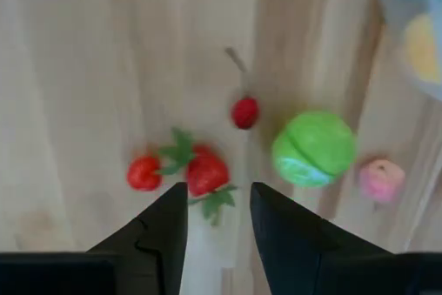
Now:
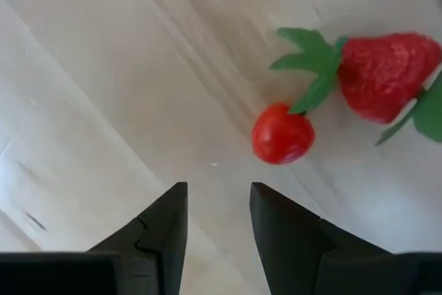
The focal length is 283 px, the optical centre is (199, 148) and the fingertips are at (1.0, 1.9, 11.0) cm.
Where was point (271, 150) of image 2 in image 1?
[134, 183]
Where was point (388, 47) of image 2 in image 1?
[211, 166]
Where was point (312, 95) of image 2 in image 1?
[169, 169]
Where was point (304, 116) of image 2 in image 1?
[159, 176]
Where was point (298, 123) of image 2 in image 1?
[155, 178]
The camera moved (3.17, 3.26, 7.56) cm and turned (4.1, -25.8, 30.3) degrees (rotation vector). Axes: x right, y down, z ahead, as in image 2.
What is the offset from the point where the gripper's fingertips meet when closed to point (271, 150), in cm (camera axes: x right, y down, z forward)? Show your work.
Same point in image 1: (134, 183)
Lens distortion: small
Corrected for the turn = (134, 183) rotated by (-4.1, 25.8, -30.3) degrees = (291, 199)
Shift in y = 199 - 150 = 49 px
Pixels from centre = 199 - 148 = 51 px
Depth = (focal length · move down - pixels from centre · move ahead) / shift = (283 · 3.26 - 51 · 7.56) / 49 = (922.58 - 385.56) / 49 = 537.02 / 49 = 11.0 cm
Right of the camera = (x - centre x) · depth / focal length = (271 - 199) · 11.0 / 283 = 2.8 cm
Down from the camera = (y - centre y) · depth / focal length = (150 - 148) · 11.0 / 283 = 0.1 cm
Offset = (right, down, depth) - fingertips = (2.8, 0.1, 11.0) - (1.0, 1.9, 11.0) = (1.8, -1.8, 0.0) cm
Would the fingertips close on that exact spot? maybe
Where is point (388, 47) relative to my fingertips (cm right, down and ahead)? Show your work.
Same point in image 1: (211, 166)
Lens distortion: small
Corrected for the turn = (211, 166) rotated by (-4.1, 25.8, -30.3) degrees = (360, 143)
Shift in y = 143 - 47 = 96 px
Pixels from centre = 143 - 148 = -5 px
Depth = (focal length · move down - pixels from centre · move ahead) / shift = (283 · 3.26 - (-5) · 7.56) / 96 = (922.58 - (-37.8)) / 96 = 960.38 / 96 = 10.0 cm
Right of the camera = (x - centre x) · depth / focal length = (388 - 199) · 10.0 / 283 = 6.7 cm
Down from the camera = (y - centre y) · depth / focal length = (47 - 148) · 10.0 / 283 = -3.6 cm
Offset = (right, down, depth) - fingertips = (6.7, -3.6, 10.0) - (1.0, 1.9, 11.0) = (5.7, -5.5, -1.0) cm
Would the fingertips close on that exact spot? no
